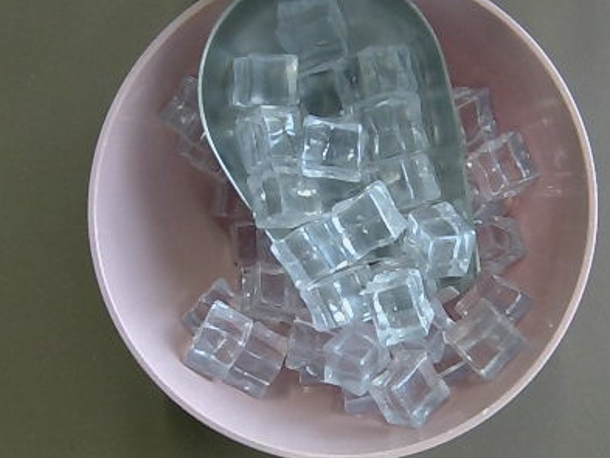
[request] Tell me how much more distant pixel column 24, row 28 is than pixel column 382, row 253. Give it in millimeters. A rough figure will do. Don't use digits.
[reply] one hundred eighteen millimetres
[request] At what distance from the camera does pixel column 485, row 402 appear, in millimeters? A rough figure will do. Don't use digits.
[reply] two hundred seventy-one millimetres
[request] distance camera pixel column 177, row 210
Give it in millimeters. A rough figure will do. Don't use digits.
[reply] three hundred forty-two millimetres
[request] Pixel column 89, row 19 and pixel column 485, row 402: distance, in millimeters? A rough figure will do. Don't use digits.
[reply] two hundred ninety-one millimetres
[request] Length of the straight line joining pixel column 381, row 373 and pixel column 24, row 28, in millimeters? A rough figure will do. Don't use digits.
[reply] two hundred seventy-five millimetres
